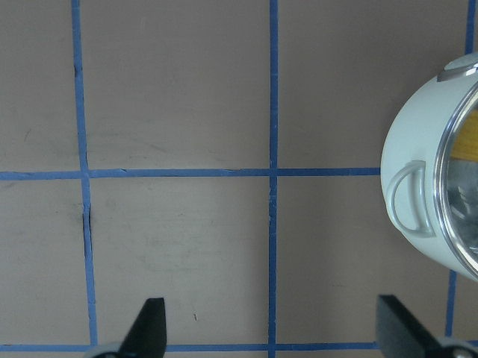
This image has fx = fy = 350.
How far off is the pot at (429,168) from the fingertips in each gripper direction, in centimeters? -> 15.9 centimetres to the right, 5.2 centimetres up and 16.1 centimetres forward in the hand's frame.
